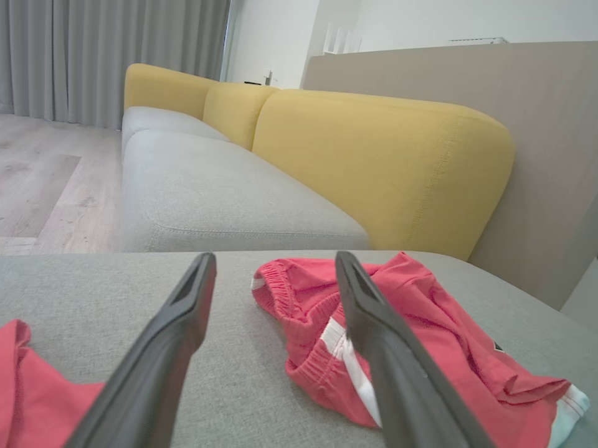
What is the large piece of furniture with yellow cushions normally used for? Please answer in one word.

Sitting

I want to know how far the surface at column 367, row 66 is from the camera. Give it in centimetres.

137.5

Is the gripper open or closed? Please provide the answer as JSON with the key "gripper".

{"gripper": "open"}

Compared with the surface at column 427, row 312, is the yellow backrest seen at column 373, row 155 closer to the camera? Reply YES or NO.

NO

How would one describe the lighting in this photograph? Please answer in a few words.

Bright and fairly even

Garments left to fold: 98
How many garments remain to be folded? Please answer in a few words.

98 garments

